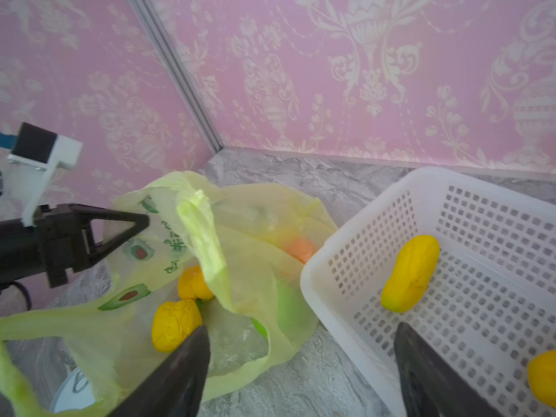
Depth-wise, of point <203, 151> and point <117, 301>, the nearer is point <117, 301>.
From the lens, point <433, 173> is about 31.8 cm away.
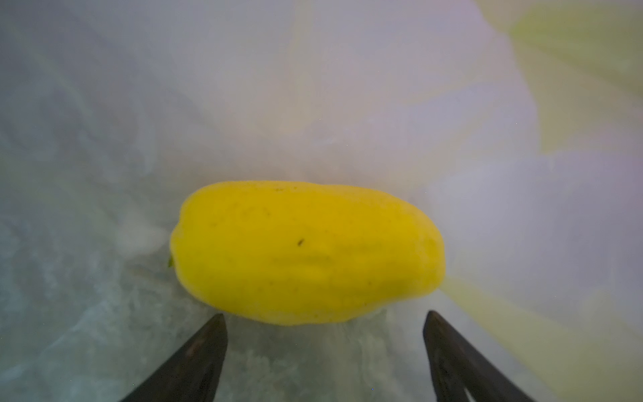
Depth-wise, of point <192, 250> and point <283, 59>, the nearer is point <192, 250>.
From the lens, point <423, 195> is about 16.5 cm away.
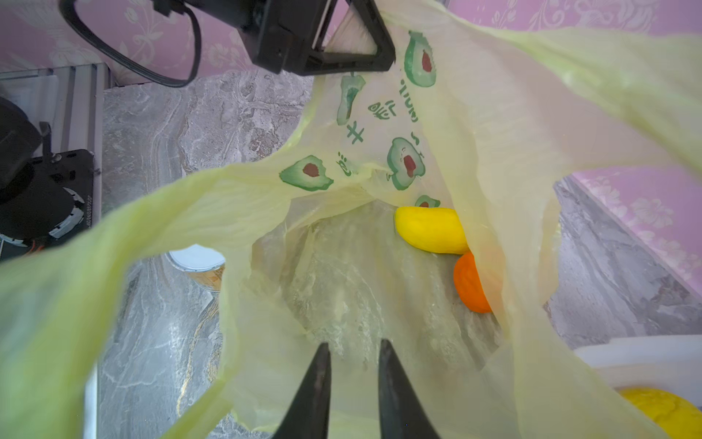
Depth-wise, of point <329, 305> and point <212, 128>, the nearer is point <329, 305>.
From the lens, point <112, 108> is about 39.0 cm away.
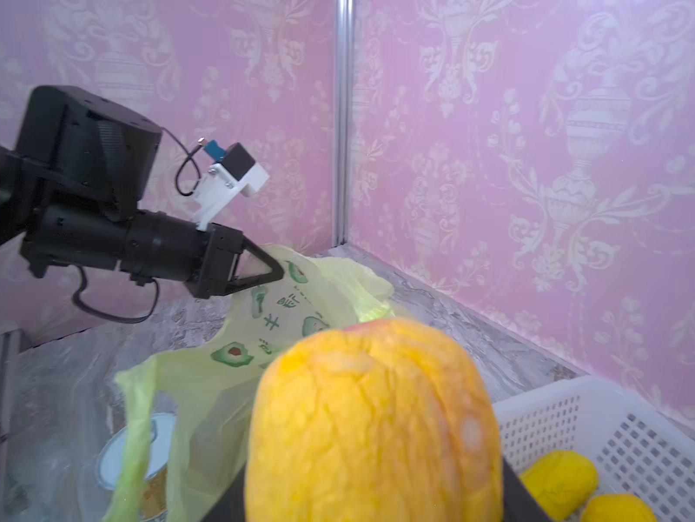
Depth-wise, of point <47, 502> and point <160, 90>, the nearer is point <47, 502>.
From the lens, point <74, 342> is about 55.5 cm away.
